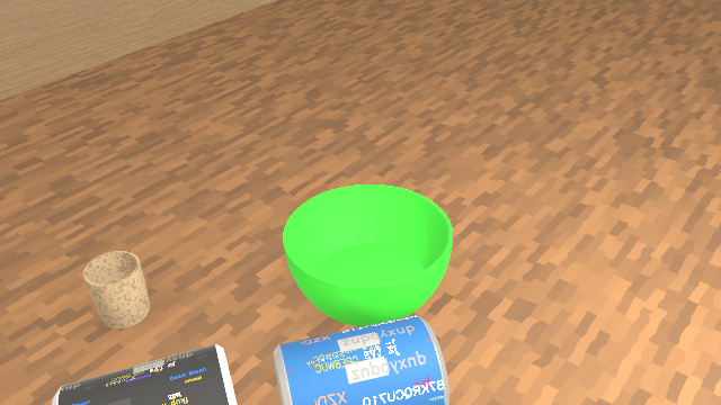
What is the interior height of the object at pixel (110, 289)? ~49 mm
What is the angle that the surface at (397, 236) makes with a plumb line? ~27°
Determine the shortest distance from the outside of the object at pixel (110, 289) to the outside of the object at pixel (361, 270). ~123 mm
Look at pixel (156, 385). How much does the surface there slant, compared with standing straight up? ~82°
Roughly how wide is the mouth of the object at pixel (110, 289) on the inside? ~41 mm
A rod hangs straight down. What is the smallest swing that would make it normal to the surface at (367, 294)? ~88°
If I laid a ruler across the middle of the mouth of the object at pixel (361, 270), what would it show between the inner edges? ~140 mm
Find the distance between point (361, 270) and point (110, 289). ~219 mm
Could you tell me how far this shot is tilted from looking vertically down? ~55°
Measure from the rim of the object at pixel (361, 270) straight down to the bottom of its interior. ~58 mm
